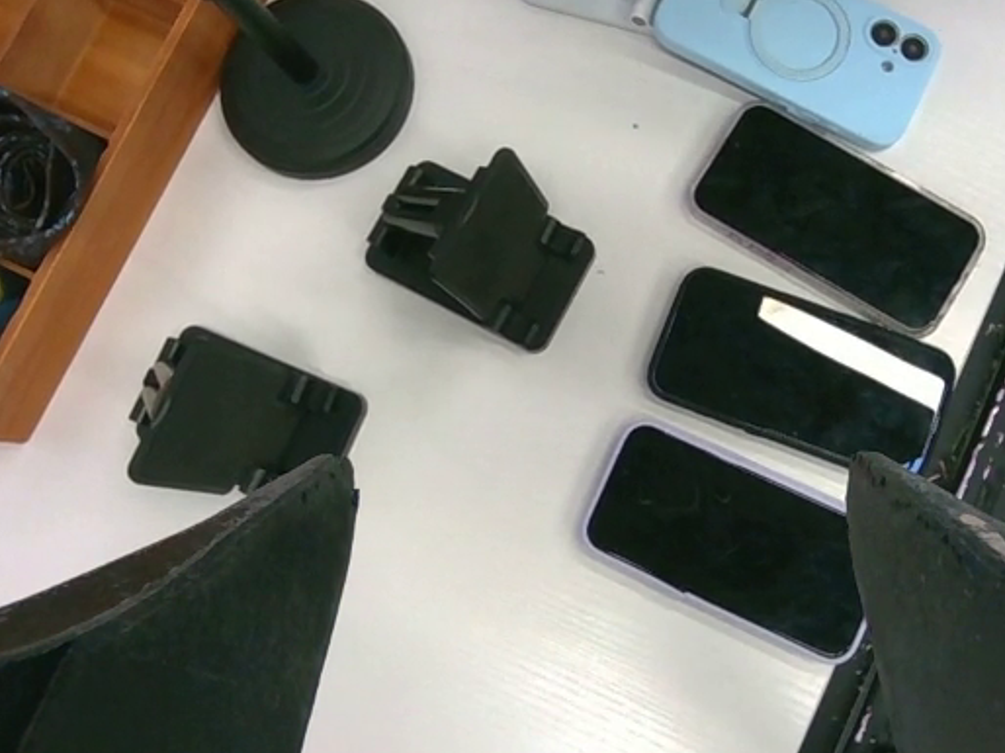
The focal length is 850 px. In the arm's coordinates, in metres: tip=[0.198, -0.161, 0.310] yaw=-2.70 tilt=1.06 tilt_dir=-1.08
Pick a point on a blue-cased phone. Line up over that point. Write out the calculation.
Blue-cased phone: at (757, 18)
Going straight down, the gripper lands at: (654, 494)
Offset right in the picture ≈ 0.061 m
Offset up in the picture ≈ 0.257 m
Picture right, in the arm's axes = (cos(yaw), sin(yaw)) = (cos(-2.70), sin(-2.70)) = (-0.904, -0.427)
Picture up, in the arm's axes = (-sin(yaw), cos(yaw)) = (0.427, -0.904)
Move = offset right * picture right + offset up * picture up = 0.061 * (-0.904, -0.427) + 0.257 * (0.427, -0.904) = (0.055, -0.258) m
New position = tip + move = (0.198, -0.161) + (0.055, -0.258) = (0.253, -0.419) m
Length of the move = sqrt(0.055^2 + (-0.258)^2) = 0.264 m
Lined up to begin with (within 0.02 m)? 0.264 >= 0.02, so no
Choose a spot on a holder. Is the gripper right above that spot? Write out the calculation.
Holder: at (470, 243)
Going straight down, the gripper lands at: (654, 494)
Offset right in the picture ≈ -0.078 m
Offset up in the picture ≈ 0.111 m
Picture right, in the arm's axes = (cos(yaw), sin(yaw)) = (cos(-2.70), sin(-2.70)) = (-0.904, -0.427)
Picture up, in the arm's axes = (-sin(yaw), cos(yaw)) = (0.427, -0.904)
Move = offset right * picture right + offset up * picture up = -0.078 * (-0.904, -0.427) + 0.111 * (0.427, -0.904) = (0.118, -0.067) m
New position = tip + move = (0.198, -0.161) + (0.118, -0.067) = (0.316, -0.228) m
Length of the move = sqrt(0.118^2 + (-0.067)^2) = 0.136 m
Lined up (within 0.02 m)? 0.136 >= 0.02, so no
